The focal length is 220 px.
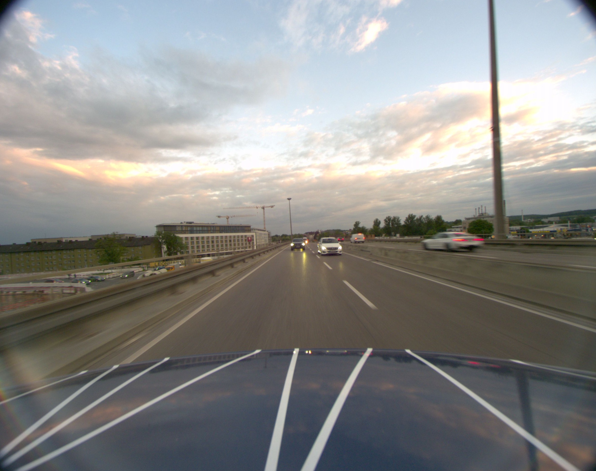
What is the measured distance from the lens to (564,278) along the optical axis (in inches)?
180

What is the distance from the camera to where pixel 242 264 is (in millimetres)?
12915

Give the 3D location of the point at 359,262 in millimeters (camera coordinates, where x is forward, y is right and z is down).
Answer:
(13311, 3791, 1694)

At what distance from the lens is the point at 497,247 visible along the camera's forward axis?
13.4 metres

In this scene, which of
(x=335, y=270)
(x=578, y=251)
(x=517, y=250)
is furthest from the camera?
(x=517, y=250)

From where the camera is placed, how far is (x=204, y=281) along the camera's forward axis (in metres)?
7.60

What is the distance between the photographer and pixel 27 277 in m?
65.3

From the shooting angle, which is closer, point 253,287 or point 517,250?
point 253,287

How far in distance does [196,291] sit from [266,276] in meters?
3.61

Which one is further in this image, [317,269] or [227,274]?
[317,269]

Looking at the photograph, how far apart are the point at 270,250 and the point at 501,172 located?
81.0ft

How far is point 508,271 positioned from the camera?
5784 millimetres

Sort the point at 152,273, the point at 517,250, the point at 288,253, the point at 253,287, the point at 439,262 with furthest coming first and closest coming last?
1. the point at 152,273
2. the point at 288,253
3. the point at 517,250
4. the point at 439,262
5. the point at 253,287

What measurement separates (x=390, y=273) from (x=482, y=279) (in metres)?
3.28

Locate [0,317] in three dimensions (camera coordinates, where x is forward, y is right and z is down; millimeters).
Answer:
(34402, -48150, 13323)

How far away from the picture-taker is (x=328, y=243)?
20.5 meters

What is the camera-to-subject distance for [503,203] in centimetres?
2150

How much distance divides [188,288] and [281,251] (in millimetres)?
20365

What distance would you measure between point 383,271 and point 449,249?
9.10 meters

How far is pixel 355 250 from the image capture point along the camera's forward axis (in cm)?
2126

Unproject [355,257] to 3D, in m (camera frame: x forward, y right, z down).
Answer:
(16.67, 4.40, 1.72)

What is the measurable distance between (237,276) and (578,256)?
17.1 metres
